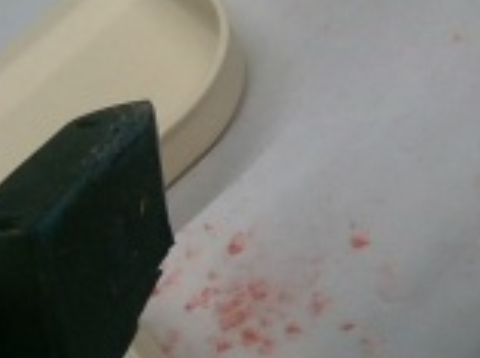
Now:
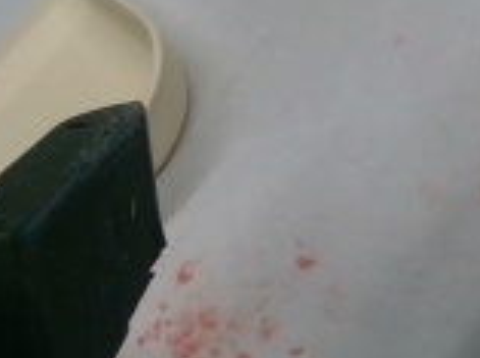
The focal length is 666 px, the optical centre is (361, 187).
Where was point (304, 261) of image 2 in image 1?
[357, 241]
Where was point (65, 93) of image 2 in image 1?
[119, 63]
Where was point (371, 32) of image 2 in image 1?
[430, 28]
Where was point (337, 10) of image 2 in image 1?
[397, 6]
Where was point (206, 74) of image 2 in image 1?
[263, 57]
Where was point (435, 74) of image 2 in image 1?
out of view
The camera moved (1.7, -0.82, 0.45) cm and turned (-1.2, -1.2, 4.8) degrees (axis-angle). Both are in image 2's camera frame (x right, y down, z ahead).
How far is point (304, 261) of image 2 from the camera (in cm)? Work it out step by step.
Match in image 1: (357, 241)
Lens distortion: small
Corrected for the turn = (357, 241) rotated by (1.2, 1.2, -4.8) degrees = (375, 227)
Disparity in x = 375 - 304 = 71 px
Pixels from centre = 375 - 361 = 14 px
Depth = (focal length × move right - pixels from centre × move ahead) / disparity = (666 × 1.7 - 14 × 0.45) / 71 = (1132.2 - 6.3) / 71 = 1125.9 / 71 = 15.9 cm
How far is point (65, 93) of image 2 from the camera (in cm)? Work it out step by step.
Match in image 1: (119, 63)
Lens distortion: small
Corrected for the turn = (119, 63) rotated by (1.2, 1.2, -4.8) degrees = (124, 70)
Disparity in x = 124 - 65 = 59 px
Pixels from centre = 124 - 361 = -237 px
Depth = (focal length × move right - pixels from centre × move ahead) / disparity = (666 × 1.7 - (-237) × 0.45) / 59 = (1132.2 - (-106.65)) / 59 = 1238.85 / 59 = 21.0 cm
